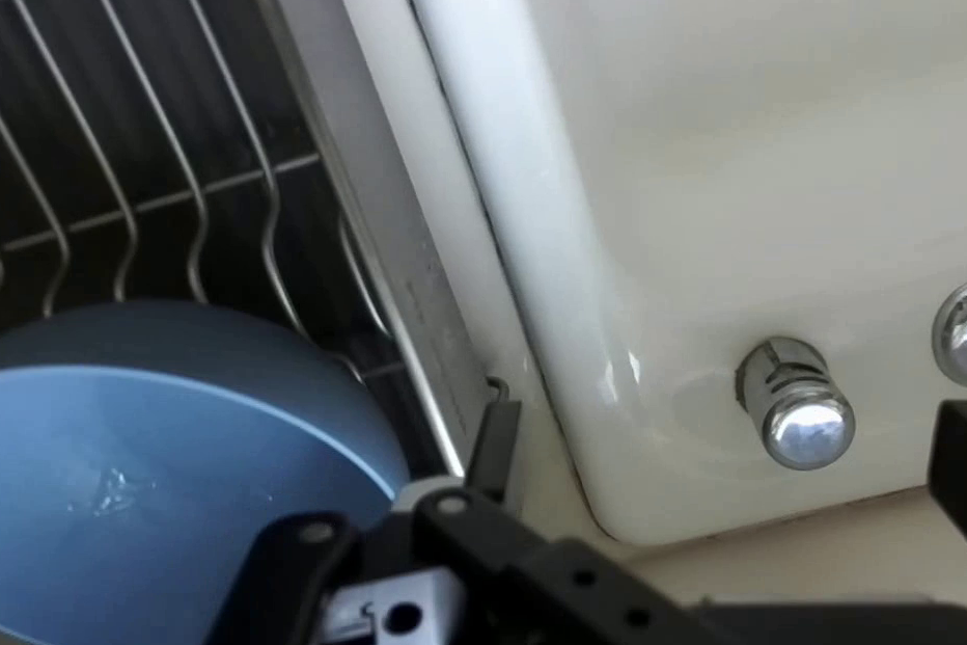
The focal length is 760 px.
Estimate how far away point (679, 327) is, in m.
0.36
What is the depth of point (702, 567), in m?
0.40
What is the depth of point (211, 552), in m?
0.30
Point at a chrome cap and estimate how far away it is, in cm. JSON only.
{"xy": [795, 403], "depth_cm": 32.3}
